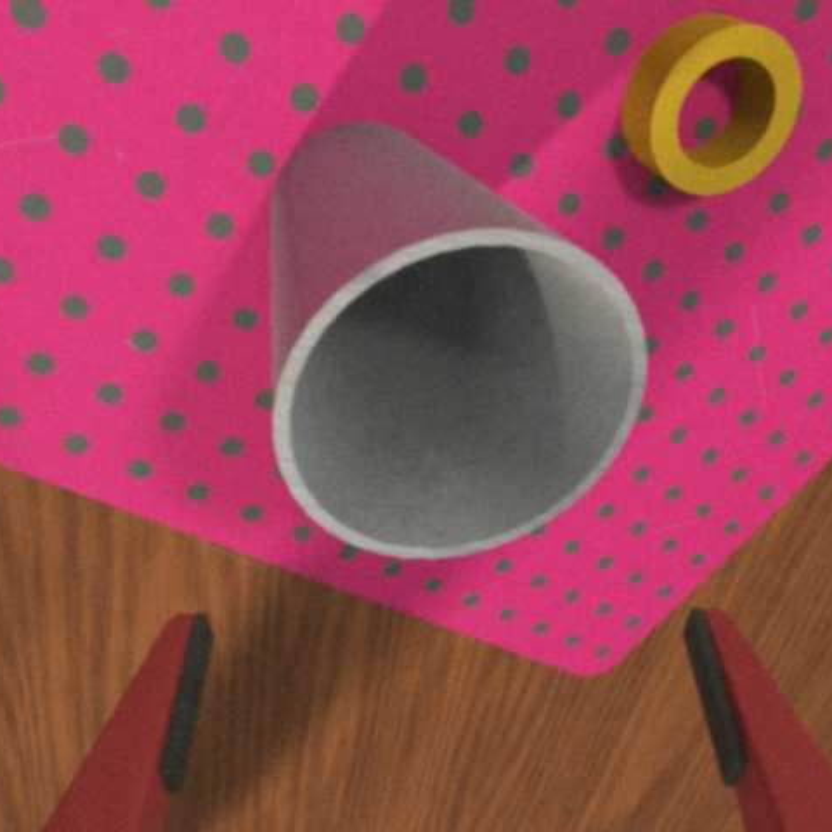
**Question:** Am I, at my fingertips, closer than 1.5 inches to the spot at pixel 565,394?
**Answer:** no

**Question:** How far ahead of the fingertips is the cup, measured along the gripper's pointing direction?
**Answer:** 4.5 inches.

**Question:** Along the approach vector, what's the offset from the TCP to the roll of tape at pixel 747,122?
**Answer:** 7.2 inches from the fingertips.

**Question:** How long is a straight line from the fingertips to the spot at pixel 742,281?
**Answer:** I'd put it at 9.0 inches.

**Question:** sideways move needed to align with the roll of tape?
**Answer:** From here, 3.9 inches to the right.

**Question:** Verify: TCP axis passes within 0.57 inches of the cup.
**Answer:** no

